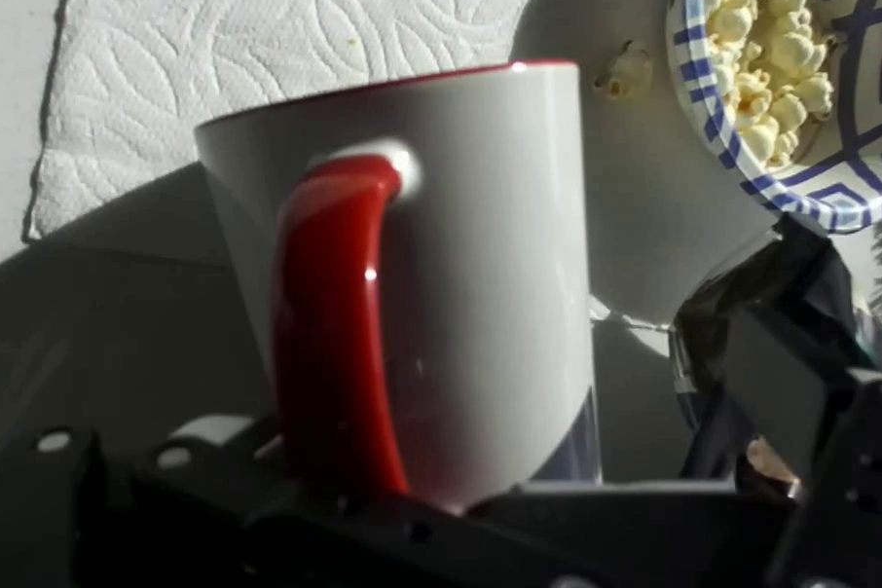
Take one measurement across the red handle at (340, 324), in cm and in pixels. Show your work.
Real size ≈ 1.5 cm
Edges: (273, 326), (379, 324)
Apparent size = √((379 - 273)² + (326 - 324)²) = 106 px
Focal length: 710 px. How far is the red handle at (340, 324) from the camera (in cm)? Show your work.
Depth = focal length × real size / apparent size = 710 × 1.5 / 106 = 10.0 cm
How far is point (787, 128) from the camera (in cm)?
29.6
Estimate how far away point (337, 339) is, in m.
0.097
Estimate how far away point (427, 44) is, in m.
0.231
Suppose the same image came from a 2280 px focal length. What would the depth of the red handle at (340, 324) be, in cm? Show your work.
Depth = focal length × real size / apparent size = 2280 × 1.5 / 106 = 32.3 cm
